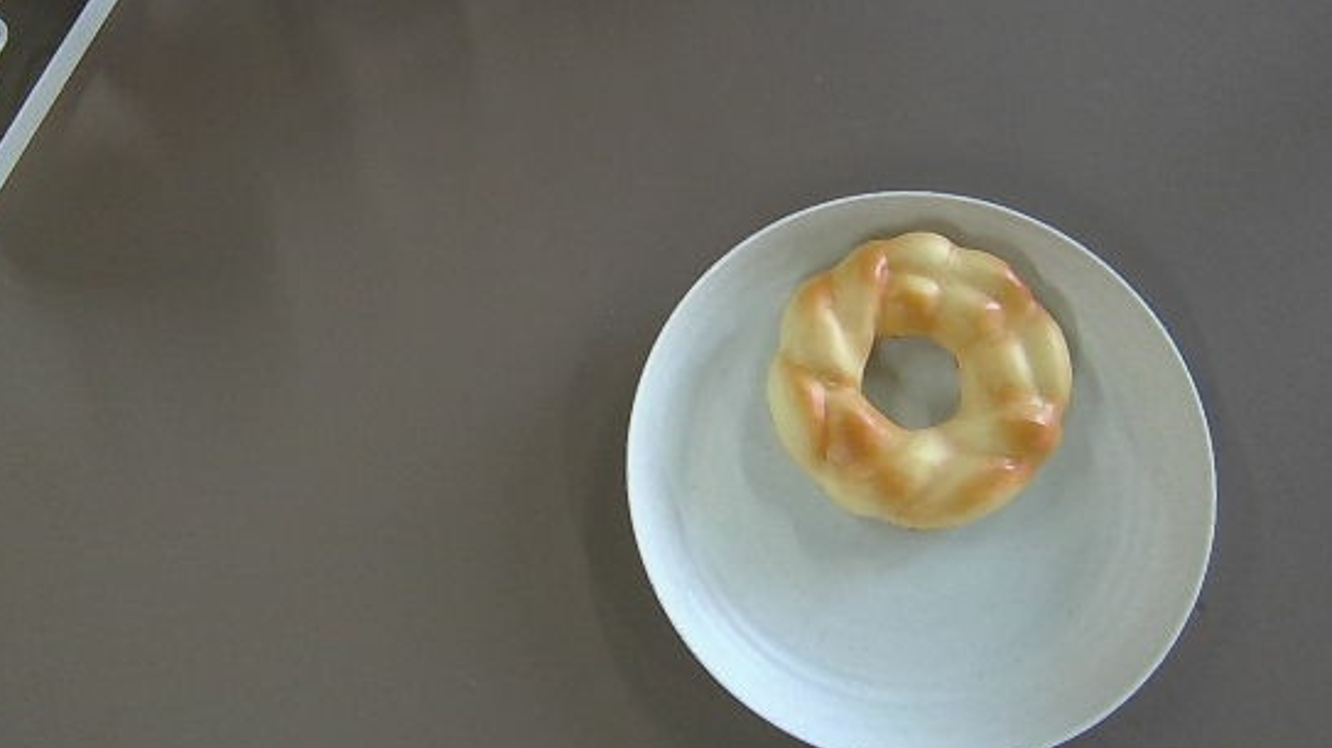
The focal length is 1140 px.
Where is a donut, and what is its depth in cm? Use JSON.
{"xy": [906, 285], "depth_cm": 40.6}
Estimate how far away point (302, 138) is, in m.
0.463
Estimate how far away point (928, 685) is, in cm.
39.6
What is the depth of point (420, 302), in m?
0.447
